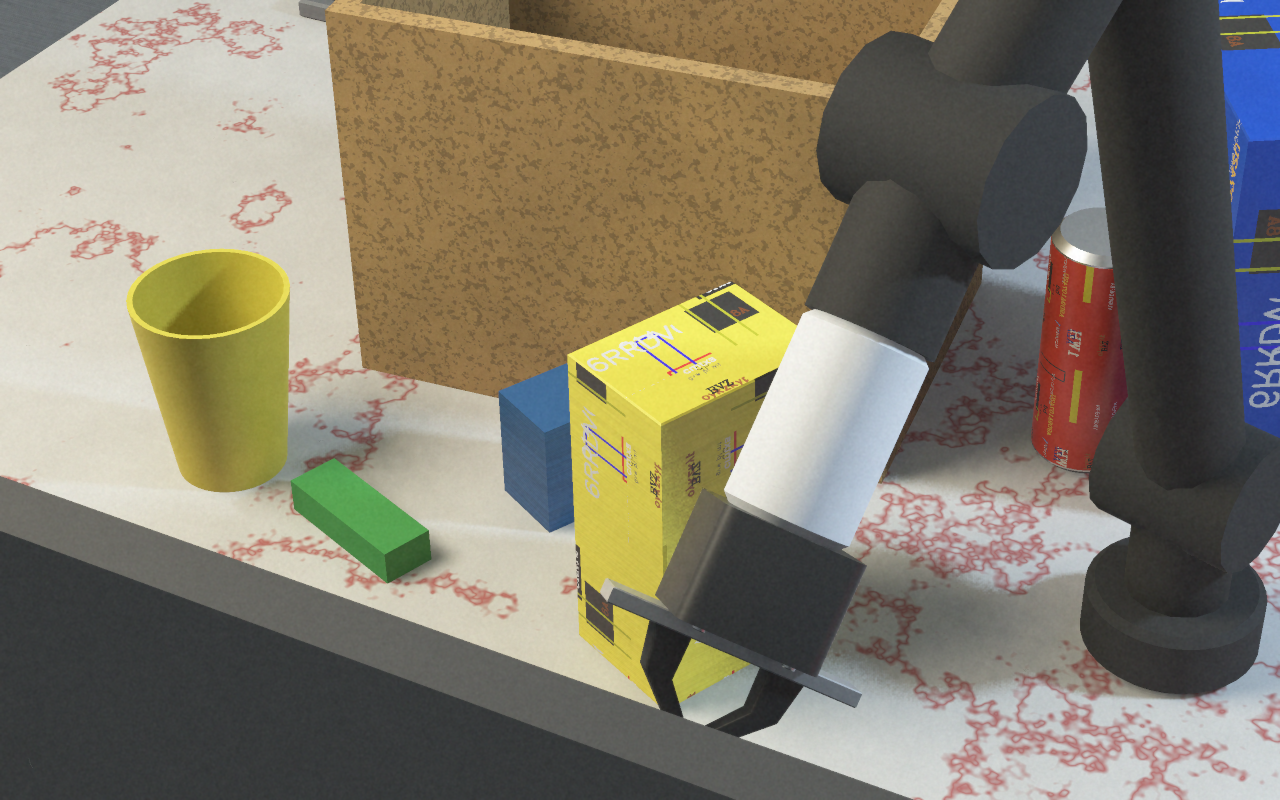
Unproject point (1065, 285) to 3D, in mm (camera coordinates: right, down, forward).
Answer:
(210, -56, 1170)

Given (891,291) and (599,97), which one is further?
(599,97)

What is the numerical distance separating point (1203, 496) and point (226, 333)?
1.548ft

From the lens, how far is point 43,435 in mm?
1274

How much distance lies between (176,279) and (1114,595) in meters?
0.498

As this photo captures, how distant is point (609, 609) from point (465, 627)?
83 mm

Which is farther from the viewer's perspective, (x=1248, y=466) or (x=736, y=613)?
(x=1248, y=466)

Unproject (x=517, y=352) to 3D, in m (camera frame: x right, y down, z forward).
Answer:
(-0.066, -0.025, 1.270)

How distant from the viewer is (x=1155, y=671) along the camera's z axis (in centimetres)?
108.8

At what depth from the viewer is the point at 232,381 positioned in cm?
118.2

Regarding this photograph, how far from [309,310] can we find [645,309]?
0.241m

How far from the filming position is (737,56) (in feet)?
4.385

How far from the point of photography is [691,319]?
1.059m

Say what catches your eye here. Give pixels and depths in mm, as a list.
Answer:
- can (1078, 345): 1183 mm

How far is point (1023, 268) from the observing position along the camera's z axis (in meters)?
1.389

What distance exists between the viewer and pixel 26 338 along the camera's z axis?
1.348m

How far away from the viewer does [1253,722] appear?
108.3 centimetres

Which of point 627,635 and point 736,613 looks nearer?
point 736,613
